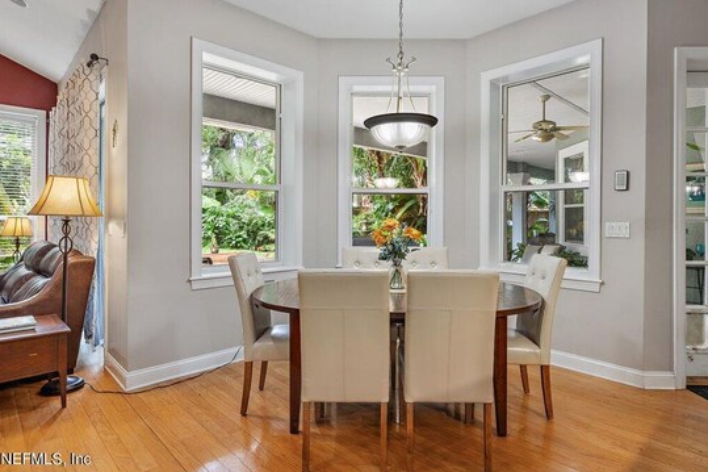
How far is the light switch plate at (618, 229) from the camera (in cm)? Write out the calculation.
Opposite edges: (603, 230), (630, 230)
Real size ≈ 18.9 cm
Size in pixels = 630 - 603 = 27 px
Focal length ≈ 430 px
Distance = focal length * real size / size in pixels = 430 * 18.9 / 27 = 301.0 cm
